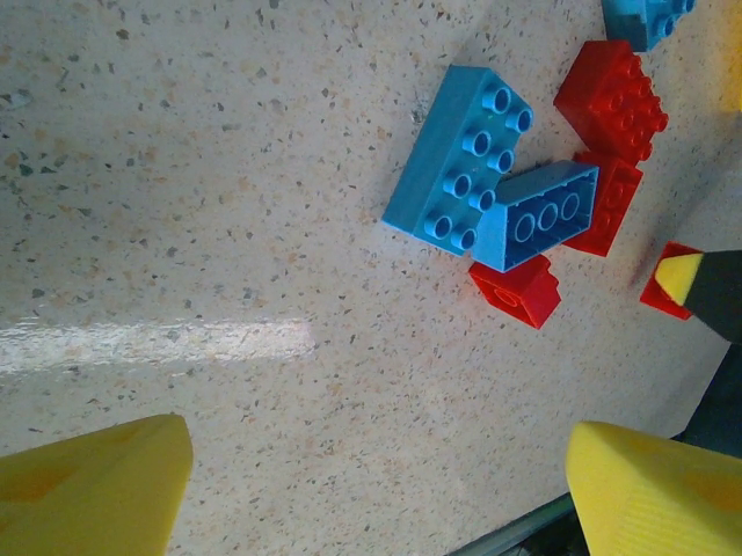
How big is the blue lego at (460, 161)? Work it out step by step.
Physical size ≈ 6.2 cm
Opposite edges: (425, 240), (498, 77)
Apparent size = √((498 − 425)² + (240 − 77)²) = 179 px
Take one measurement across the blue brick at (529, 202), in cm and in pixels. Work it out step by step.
Physical size ≈ 3.7 cm
Opposite edges: (515, 176), (552, 245)
Apparent size = √((552 − 515)² + (245 − 176)²) = 78 px
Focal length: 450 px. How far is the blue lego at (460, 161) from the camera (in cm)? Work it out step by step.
Depth = focal length × physical size / apparent size = 450 × 6.2 / 179 = 15.6 cm
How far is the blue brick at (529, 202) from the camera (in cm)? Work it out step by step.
Depth = focal length × physical size / apparent size = 450 × 3.7 / 78 = 21.3 cm
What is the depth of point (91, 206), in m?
0.117
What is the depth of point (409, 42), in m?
0.153
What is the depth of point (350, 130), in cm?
15.3
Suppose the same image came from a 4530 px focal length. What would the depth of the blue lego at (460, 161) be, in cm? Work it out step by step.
Depth = focal length × physical size / apparent size = 4530 × 6.2 / 179 = 156.9 cm
